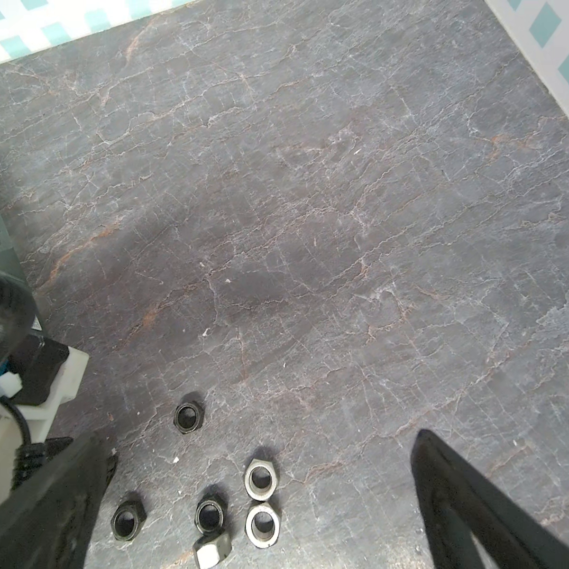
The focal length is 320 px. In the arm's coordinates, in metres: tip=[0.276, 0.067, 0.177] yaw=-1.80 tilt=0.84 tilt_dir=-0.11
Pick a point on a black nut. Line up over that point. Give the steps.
Black nut: pixel (129, 518)
Spot straight below the gripper: (285, 422)
Offset right in the image: about -0.119 m
Offset up in the image: about -0.062 m
Image right, in the arm's axes = (cos(yaw), sin(yaw)) = (cos(-1.80), sin(-1.80)) = (-0.227, -0.974)
Image up, in the arm's axes = (-sin(yaw), cos(yaw)) = (0.974, -0.227)
Move = offset right * image right + offset up * image up = -0.119 * (-0.227, -0.974) + (-0.062) * (0.974, -0.227) = (-0.033, 0.130) m
Goal = tip + move = (0.276, 0.067) + (-0.033, 0.130) = (0.243, 0.197) m
Length of the move = sqrt((-0.033)^2 + 0.130^2) = 0.134 m
Lined up to begin with (within 0.02 m)? 0.134 >= 0.02, so no
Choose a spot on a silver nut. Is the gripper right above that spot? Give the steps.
Silver nut: pixel (261, 479)
Spot straight below the gripper: (285, 422)
Offset right in the image: about -0.019 m
Offset up in the image: about -0.036 m
Image right, in the arm's axes = (cos(yaw), sin(yaw)) = (cos(-1.80), sin(-1.80)) = (-0.227, -0.974)
Image up, in the arm's axes = (-sin(yaw), cos(yaw)) = (0.974, -0.227)
Move = offset right * image right + offset up * image up = -0.019 * (-0.227, -0.974) + (-0.036) * (0.974, -0.227) = (-0.031, 0.027) m
Goal = tip + move = (0.276, 0.067) + (-0.031, 0.027) = (0.245, 0.094) m
Length of the move = sqrt((-0.031)^2 + 0.027^2) = 0.041 m
Lined up (within 0.02 m)? 0.041 >= 0.02, so no
